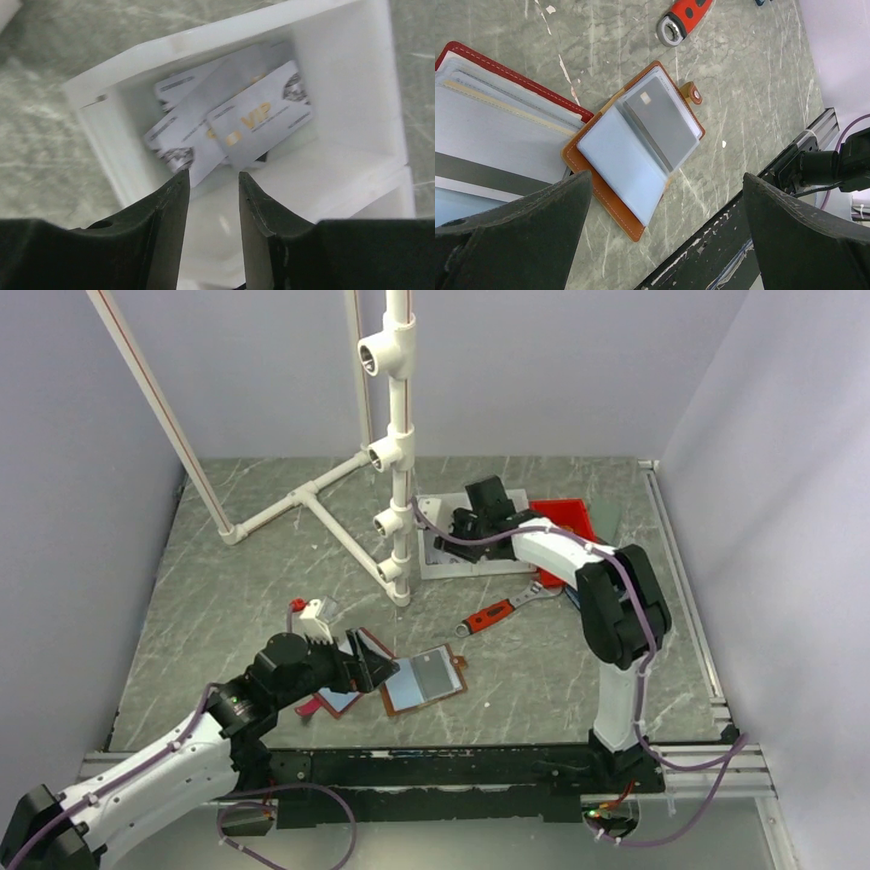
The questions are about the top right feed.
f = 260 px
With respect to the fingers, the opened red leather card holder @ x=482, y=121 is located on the left.
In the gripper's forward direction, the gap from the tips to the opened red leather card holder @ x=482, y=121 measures 33 mm.
